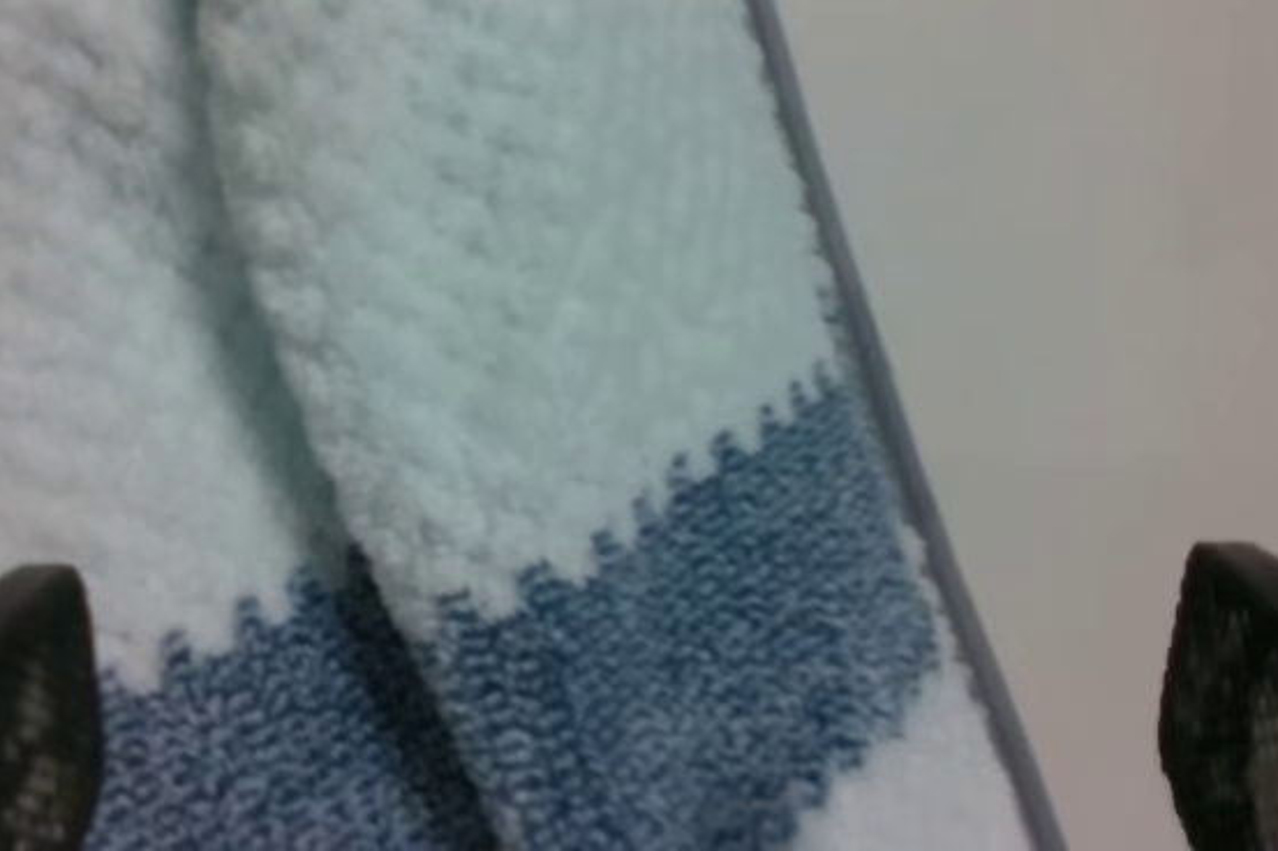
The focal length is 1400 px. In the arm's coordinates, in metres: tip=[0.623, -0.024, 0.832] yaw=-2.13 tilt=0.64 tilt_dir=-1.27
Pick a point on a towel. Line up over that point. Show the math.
Towel: at (340, 274)
Going straight down, the gripper lands at: (443, 590)
Error right in the image: about -0.010 m
Error up in the image: about 0.035 m
Image right, in the arm's axes = (cos(yaw), sin(yaw)) = (cos(-2.13), sin(-2.13)) = (-0.531, -0.848)
Image up, in the arm's axes = (-sin(yaw), cos(yaw)) = (0.848, -0.531)
Move = error right * image right + error up * image up = -0.010 * (-0.531, -0.848) + 0.035 * (0.848, -0.531) = (0.035, -0.010) m
Goal = tip + move = (0.623, -0.024) + (0.035, -0.010) = (0.658, -0.034) m
Distance to move = sqrt(0.035^2 + (-0.010)^2) = 0.036 m
Already lined up (within 0.02 m)? 0.036 >= 0.02, so no
